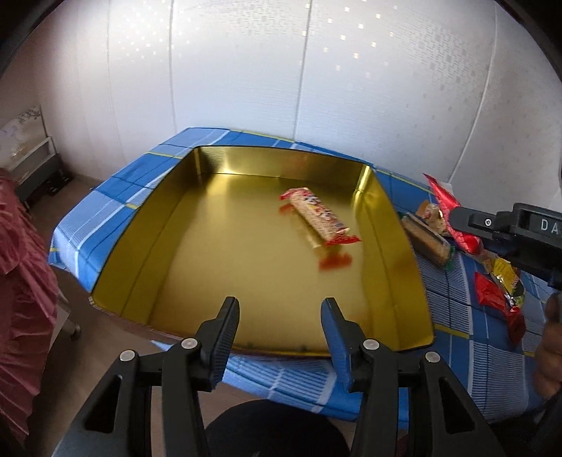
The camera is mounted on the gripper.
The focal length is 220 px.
Relative to the camera, is pixel (337, 70) farther off than the gold tin at (148, 225)?
Yes.
Work out how much farther pixel (286, 61) lies from the camera than pixel (350, 301) does. Answer in cm. Digits only.
14.3
In this photo, does pixel (163, 116) lie less than 100 centimeters from the point the shot was taken from?
Yes.
Can you tell how far pixel (235, 287) is from the camera in cm? Digits only.
20.3
